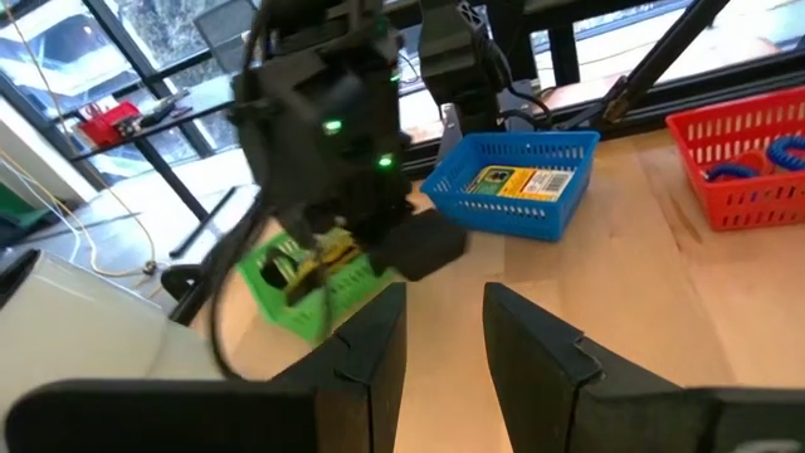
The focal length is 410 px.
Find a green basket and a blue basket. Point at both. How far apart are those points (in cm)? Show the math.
Green basket: at (354, 285), depth: about 40.7 cm
Blue basket: at (544, 150), depth: about 43.5 cm
Difference in the image plane: about 24.4 cm
Depth difference = 43.5 - 40.7 = 2.8 cm
Distance = sqrt(difference in the image plane^2 + depth difference^2) = sqrt(24.4^2 + 2.8^2) = 24.6 cm
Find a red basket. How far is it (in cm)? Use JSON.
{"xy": [720, 131], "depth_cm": 36.4}
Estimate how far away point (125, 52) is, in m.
3.204
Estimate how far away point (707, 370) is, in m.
0.252
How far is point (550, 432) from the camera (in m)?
0.067
